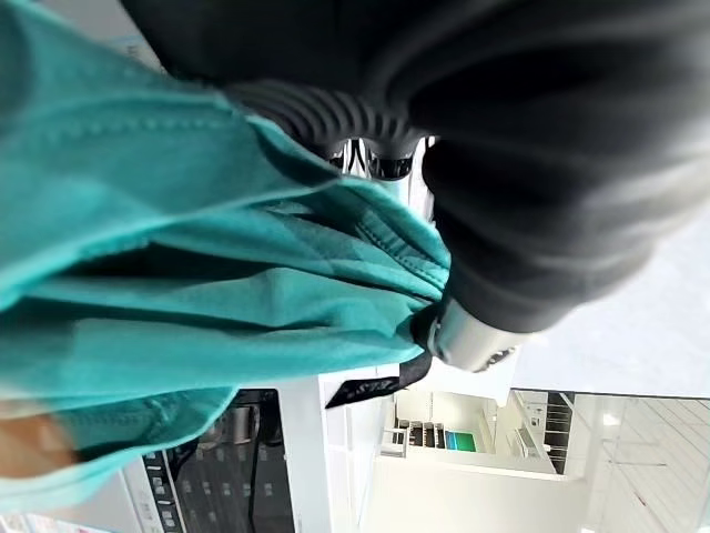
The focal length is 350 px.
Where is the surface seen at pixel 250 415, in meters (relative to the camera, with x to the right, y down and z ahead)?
(-0.079, 0.091, 0.247)

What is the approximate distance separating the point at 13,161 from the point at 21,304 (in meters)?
0.04

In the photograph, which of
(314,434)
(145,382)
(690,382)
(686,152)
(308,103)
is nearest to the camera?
(686,152)

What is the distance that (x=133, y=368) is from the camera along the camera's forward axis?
0.364 feet

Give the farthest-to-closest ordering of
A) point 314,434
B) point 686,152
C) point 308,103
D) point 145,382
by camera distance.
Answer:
point 314,434 > point 145,382 > point 308,103 > point 686,152

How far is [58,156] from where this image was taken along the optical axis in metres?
0.09

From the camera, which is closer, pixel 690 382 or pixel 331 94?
pixel 331 94

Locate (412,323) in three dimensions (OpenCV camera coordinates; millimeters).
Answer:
(17, 12, 117)

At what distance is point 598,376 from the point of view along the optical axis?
2.610 ft

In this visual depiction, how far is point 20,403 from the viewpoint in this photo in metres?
0.12

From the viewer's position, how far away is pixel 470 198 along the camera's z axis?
7.2 cm

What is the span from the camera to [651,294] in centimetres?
72.4

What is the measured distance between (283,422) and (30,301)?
0.578 feet

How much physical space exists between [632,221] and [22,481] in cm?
21.1

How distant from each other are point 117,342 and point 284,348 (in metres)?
0.06

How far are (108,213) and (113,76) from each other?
0.114 feet

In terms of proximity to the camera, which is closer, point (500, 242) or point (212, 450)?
point (500, 242)

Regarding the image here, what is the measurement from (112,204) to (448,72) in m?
0.09

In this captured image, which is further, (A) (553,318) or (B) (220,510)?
(B) (220,510)

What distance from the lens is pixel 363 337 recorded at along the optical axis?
0.11 m

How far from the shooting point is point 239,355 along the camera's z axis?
106mm

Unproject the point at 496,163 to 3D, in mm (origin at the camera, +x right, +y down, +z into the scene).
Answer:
(24, -23, 64)

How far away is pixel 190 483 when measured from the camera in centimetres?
27.4
